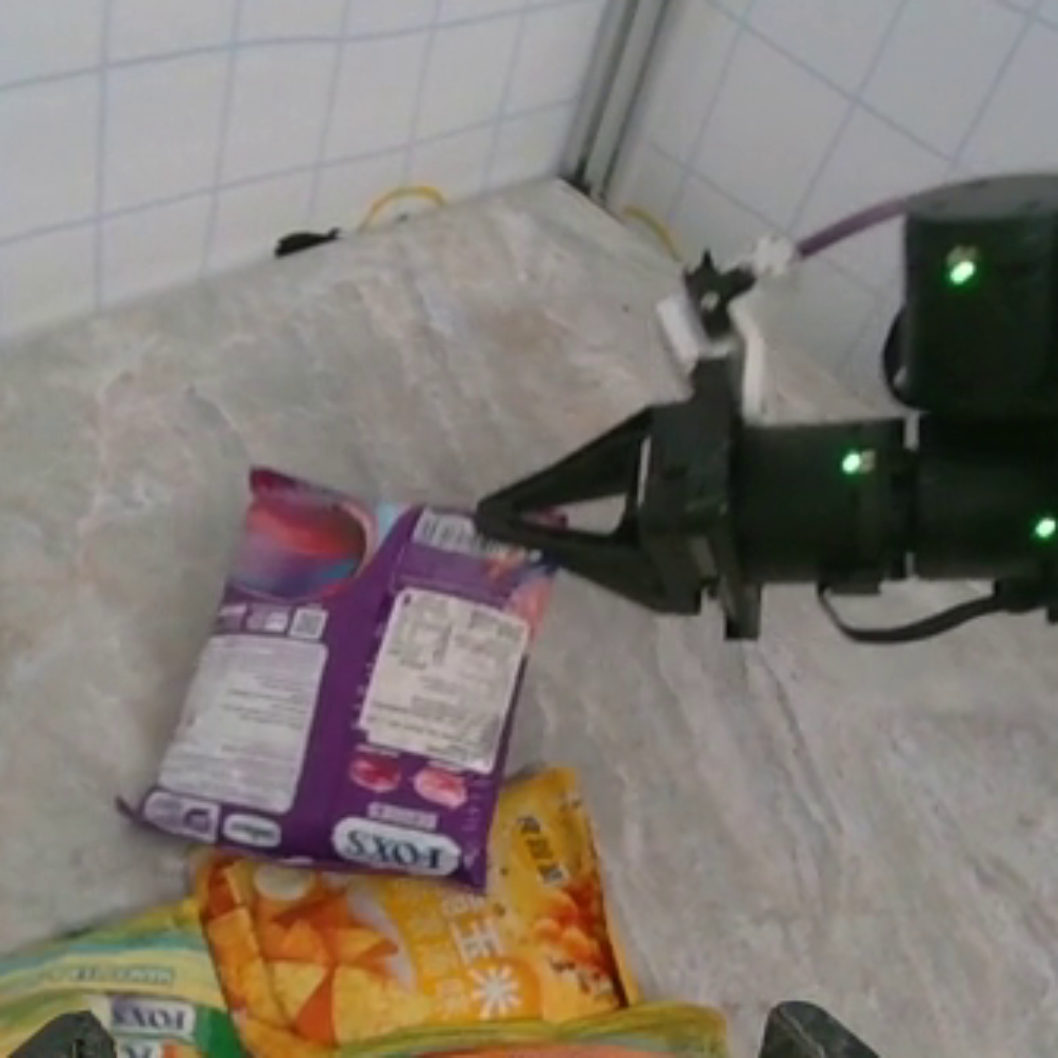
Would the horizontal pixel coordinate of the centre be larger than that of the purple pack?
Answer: Yes.
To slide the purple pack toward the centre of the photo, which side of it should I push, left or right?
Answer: Left.
